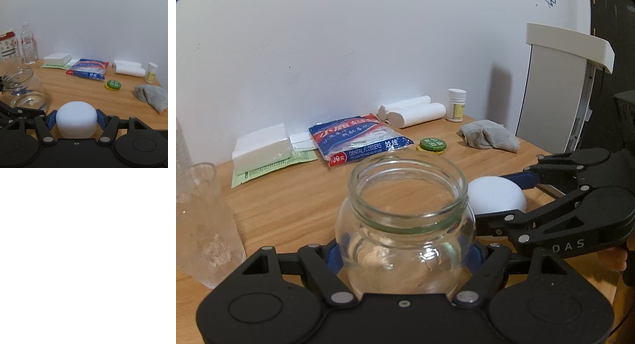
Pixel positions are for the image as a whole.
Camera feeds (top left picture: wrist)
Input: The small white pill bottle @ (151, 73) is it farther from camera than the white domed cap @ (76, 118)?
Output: yes
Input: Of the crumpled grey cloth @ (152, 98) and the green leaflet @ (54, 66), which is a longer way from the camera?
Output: I'd go with the green leaflet.
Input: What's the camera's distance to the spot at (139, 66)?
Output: The depth is 33.6 cm.
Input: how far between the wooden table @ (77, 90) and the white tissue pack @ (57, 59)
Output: Around 18.5 cm.
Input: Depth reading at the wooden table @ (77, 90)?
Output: I'd say 23.9 cm.
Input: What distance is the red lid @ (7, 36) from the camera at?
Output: Approximately 26.7 cm.
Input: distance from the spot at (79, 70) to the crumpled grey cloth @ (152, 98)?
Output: 22.5 cm or so.
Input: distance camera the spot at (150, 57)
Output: Approximately 32.7 cm.
